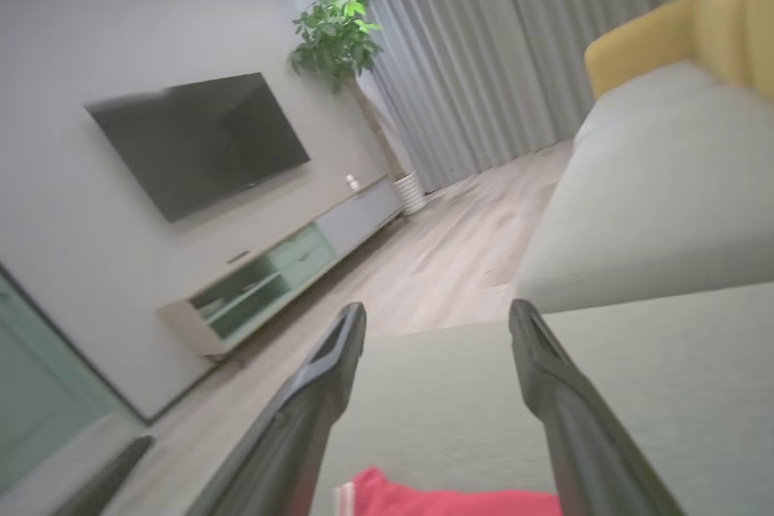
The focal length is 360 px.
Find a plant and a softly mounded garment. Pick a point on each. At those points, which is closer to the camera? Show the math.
Plant: at (337, 51), depth ≈ 312.3 cm
Softly mounded garment: at (369, 496), depth ≈ 31.2 cm
Comparison: 31.2 < 312.3
Closer to the camera: softly mounded garment
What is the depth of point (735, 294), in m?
0.36
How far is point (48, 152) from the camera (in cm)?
167.9
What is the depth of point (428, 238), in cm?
262.7
